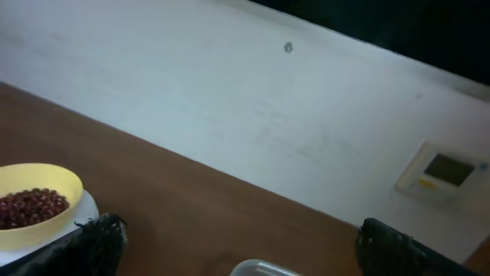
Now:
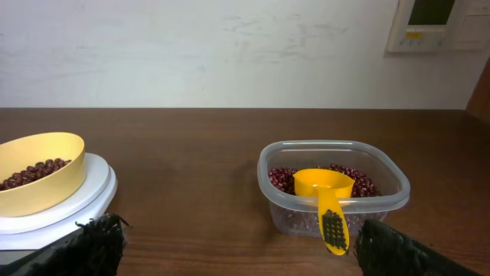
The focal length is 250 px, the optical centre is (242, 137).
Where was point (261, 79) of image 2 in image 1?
[271, 164]
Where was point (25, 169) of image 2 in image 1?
[21, 192]
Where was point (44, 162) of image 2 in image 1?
[40, 189]
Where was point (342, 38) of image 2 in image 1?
[358, 160]
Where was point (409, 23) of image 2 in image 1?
[425, 172]
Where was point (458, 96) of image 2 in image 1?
[456, 254]
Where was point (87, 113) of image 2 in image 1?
[105, 131]
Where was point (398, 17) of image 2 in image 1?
[416, 162]
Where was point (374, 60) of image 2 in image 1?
[382, 189]
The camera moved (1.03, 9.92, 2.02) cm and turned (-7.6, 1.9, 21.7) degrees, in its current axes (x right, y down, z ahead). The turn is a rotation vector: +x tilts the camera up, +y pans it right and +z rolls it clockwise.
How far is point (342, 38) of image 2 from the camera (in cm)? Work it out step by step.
Same point in image 1: (358, 160)
Lens distortion: small
Without the rotation = (358, 160) rotated by (7.6, -1.9, -21.7) degrees = (343, 85)
Disparity in y = 85 − 38 = 47 px
Pixels from centre = 85 − 137 = -52 px
Depth = (focal length × move down − pixels from centre × move ahead) / disparity = (250 × 9.92 − (-52) × 2.02) / 47 = (2480 − (-105.04)) / 47 = 2585.04 / 47 = 55.0 cm
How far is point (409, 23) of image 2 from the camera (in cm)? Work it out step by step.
Same point in image 1: (425, 172)
Lens distortion: small
Without the rotation = (425, 172) rotated by (7.6, -1.9, -21.7) degrees = (408, 72)
Disparity in y = 72 − 23 = 49 px
Pixels from centre = 72 − 137 = -65 px
Depth = (focal length × move down − pixels from centre × move ahead) / disparity = (250 × 9.92 − (-65) × 2.02) / 49 = (2480 − (-131.3)) / 49 = 2611.3 / 49 = 53.3 cm
